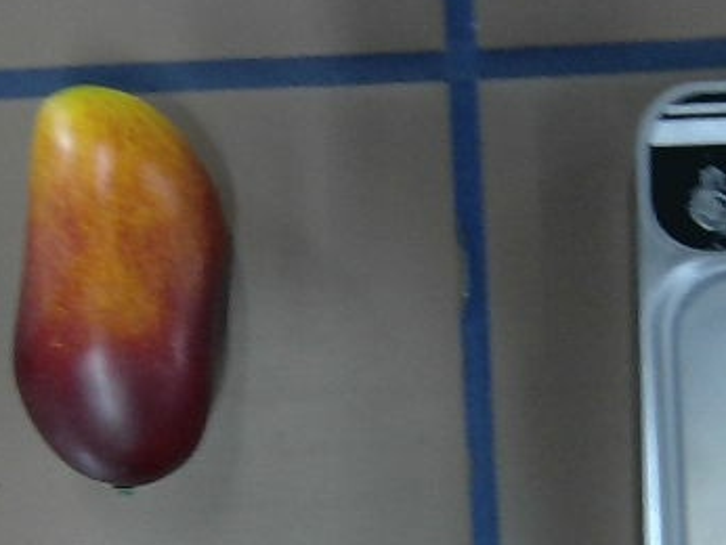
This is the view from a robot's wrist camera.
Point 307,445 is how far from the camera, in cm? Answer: roughly 34.5 centimeters
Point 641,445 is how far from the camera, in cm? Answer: roughly 33.6 centimeters
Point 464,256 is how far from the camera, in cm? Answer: roughly 33.8 centimeters
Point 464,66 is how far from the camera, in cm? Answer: roughly 33.3 centimeters
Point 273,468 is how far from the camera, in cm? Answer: roughly 34.6 centimeters
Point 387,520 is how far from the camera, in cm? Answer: roughly 34.5 centimeters
